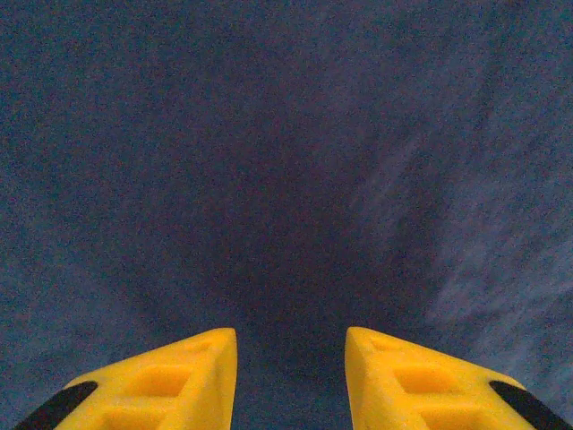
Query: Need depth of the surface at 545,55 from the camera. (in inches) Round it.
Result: 4 in.
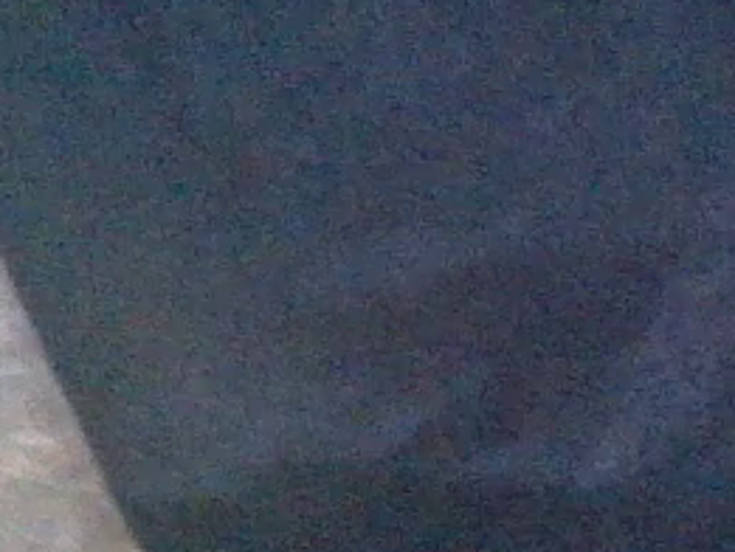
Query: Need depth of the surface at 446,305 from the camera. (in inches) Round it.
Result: 5 in.
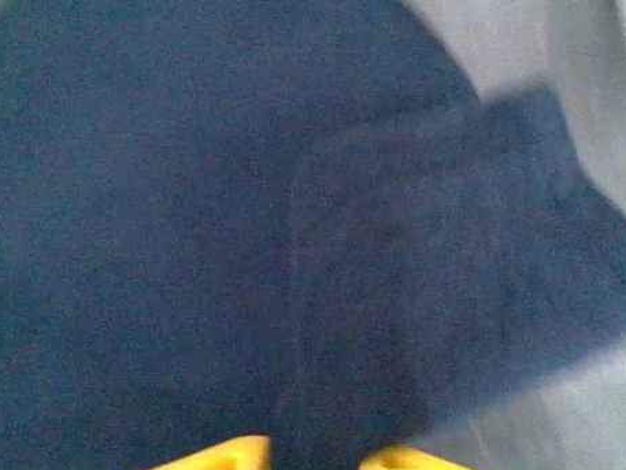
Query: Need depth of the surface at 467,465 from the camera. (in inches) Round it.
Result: 9 in.
